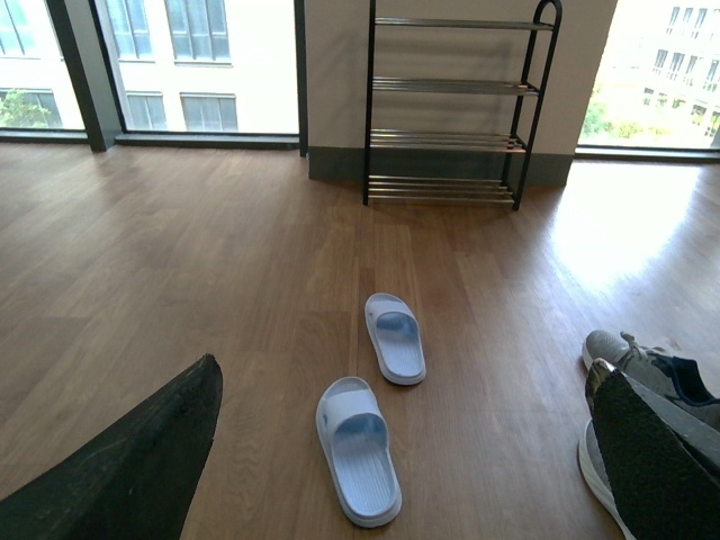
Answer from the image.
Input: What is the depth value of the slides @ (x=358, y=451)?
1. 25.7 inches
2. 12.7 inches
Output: 1
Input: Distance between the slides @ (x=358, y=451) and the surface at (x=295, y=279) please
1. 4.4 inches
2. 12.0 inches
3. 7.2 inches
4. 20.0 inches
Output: 4
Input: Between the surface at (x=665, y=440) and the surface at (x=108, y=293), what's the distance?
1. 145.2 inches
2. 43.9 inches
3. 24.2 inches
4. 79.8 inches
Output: 2
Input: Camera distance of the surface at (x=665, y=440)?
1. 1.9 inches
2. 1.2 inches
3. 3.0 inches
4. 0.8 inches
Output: 3
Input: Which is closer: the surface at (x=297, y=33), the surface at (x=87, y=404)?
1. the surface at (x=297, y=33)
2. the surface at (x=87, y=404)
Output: 2
